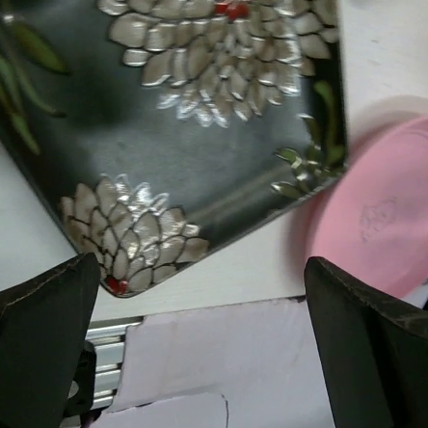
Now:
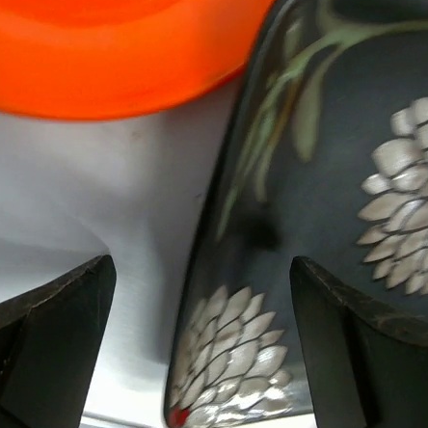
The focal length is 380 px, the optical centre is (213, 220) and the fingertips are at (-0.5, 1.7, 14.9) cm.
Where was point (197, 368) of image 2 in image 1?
[110, 248]
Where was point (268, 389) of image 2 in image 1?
[186, 243]
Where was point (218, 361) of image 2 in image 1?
[128, 238]
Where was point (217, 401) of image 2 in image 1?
[147, 266]
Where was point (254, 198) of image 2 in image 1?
[46, 113]
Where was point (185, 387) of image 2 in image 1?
[108, 263]
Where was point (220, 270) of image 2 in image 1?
[67, 173]
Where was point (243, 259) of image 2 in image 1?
[81, 159]
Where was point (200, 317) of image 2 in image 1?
[77, 211]
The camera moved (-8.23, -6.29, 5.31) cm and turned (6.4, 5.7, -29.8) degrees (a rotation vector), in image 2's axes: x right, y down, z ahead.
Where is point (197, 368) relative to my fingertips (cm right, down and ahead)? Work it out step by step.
Same point in image 1: (110, 248)
Lens distortion: small
With the camera's turn undone = (110, 248) rotated by (-6.4, -5.7, 29.8) degrees = (58, 224)
Shift in y = 224 − 368 = -144 px
Pixels from centre = 224 − 220 = 4 px
Depth = (focal length × move down − pixels from centre × move ahead) / shift = (380 × (-6.29) − 4 × 5.31) / (-144) = (-2390.2 − 21.24) / (-144) = -2411.44 / (-144) = 16.7 cm
Right of the camera = (x − centre x) × depth / focal length = (197 − 213) × 16.7 / 380 = -0.7 cm
Down from the camera = (y − centre y) × depth / focal length = (368 − 220) × 16.7 / 380 = 6.5 cm
From the fingertips = (right, down, depth) − fingertips = (-0.7, 6.5, 16.7) − (-0.5, 1.7, 14.9) = (-0.2, 4.8, 1.8) cm
If I closed now, would that point be between the fingertips? no
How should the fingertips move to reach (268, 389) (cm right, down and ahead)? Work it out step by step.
Same point in image 1: (186, 243)
Lens distortion: small
With the camera's turn undone = (186, 243) rotated by (-6.4, -5.7, 29.8) degrees = (130, 258)
Shift in x = 130 − 268 = -138 px
Pixels from centre = 130 − 213 = -83 px
Depth = (focal length × move right − pixels from centre × move ahead) / shift = (380 × (-8.23) − (-83) × 5.31) / (-138) = (-3127.4 − (-440.73)) / (-138) = -2686.67 / (-138) = 19.5 cm
Right of the camera = (x − centre x) × depth / focal length = (268 − 213) × 19.5 / 380 = 2.8 cm
Down from the camera = (y − centre y) × depth / focal length = (389 − 220) × 19.5 / 380 = 8.7 cm
From the fingertips = (right, down, depth) − fingertips = (2.8, 8.7, 19.5) − (-0.5, 1.7, 14.9) = (3.3, 7.0, 4.6) cm
If I closed now, would that point be between the fingertips? no
